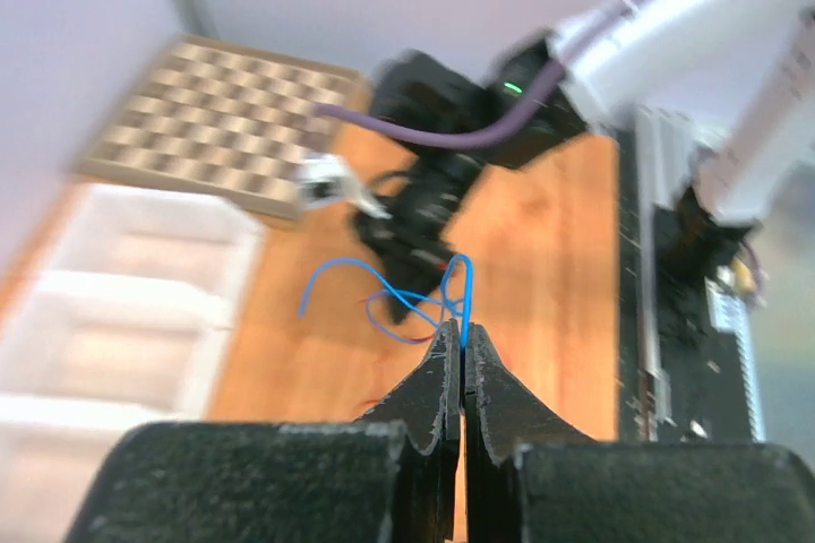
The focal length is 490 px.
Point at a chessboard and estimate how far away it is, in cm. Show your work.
Position in the image: (213, 130)
Opposite edges: (123, 101), (331, 147)
Size in pixels = sqrt((331 - 123)**2 + (147 - 101)**2) = 213 px
Physical size ~ 29.3 cm
Distance from the camera = focal length * physical size / size in pixels = 490 * 29.3 / 213 = 67.4 cm
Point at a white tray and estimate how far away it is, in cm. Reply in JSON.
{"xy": [170, 236], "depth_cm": 58.8}
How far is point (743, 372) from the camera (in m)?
0.578
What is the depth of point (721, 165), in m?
0.481
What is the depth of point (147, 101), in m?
0.666
